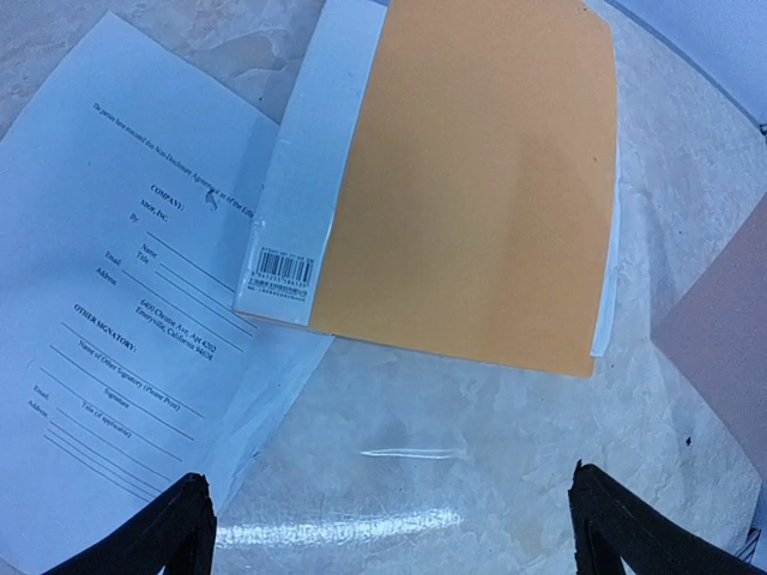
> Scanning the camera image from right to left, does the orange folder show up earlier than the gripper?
Yes.
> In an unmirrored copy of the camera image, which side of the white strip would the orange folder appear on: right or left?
Right.
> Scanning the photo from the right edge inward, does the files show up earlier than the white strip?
No.
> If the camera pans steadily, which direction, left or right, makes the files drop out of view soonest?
Right.
